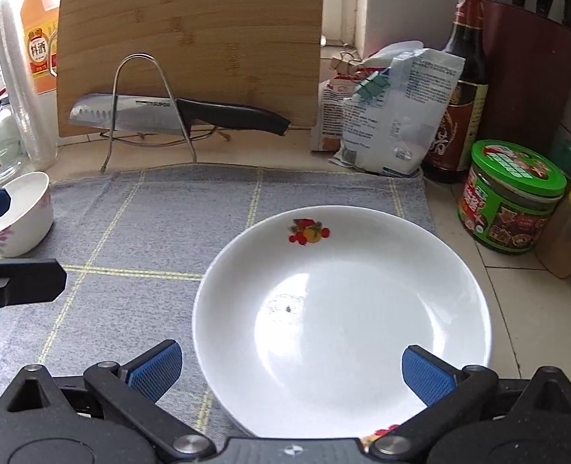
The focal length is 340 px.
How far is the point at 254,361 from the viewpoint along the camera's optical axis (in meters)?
0.205

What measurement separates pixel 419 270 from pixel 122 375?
0.694 ft

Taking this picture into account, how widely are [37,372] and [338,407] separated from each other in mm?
165

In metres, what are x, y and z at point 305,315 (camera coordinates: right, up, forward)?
(0.014, -0.057, 0.230)

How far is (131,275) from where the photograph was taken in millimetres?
275

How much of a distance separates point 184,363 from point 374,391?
0.417 feet

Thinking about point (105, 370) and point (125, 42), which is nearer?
point (105, 370)

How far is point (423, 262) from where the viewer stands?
0.236 m

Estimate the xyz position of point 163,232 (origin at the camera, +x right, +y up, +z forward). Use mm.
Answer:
(-117, 1, 314)

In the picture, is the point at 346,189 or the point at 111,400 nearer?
the point at 111,400

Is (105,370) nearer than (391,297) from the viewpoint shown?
Yes

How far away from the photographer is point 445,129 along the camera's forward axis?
33.1 cm

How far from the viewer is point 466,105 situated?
0.998ft

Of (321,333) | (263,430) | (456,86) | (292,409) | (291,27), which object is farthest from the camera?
(291,27)

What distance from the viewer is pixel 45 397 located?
5.9 centimetres

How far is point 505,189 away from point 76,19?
1.741 ft

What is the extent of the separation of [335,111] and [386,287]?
23.3 centimetres

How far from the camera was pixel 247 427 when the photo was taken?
153 mm

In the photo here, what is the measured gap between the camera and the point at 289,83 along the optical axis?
349 mm

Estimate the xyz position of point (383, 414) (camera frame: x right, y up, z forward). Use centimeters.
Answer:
(5.7, -10.5, 17.3)

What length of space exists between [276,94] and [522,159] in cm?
26.6

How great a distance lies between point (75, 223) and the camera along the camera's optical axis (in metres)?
0.332

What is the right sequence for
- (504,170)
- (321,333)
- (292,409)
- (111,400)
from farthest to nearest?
(504,170) → (321,333) → (292,409) → (111,400)
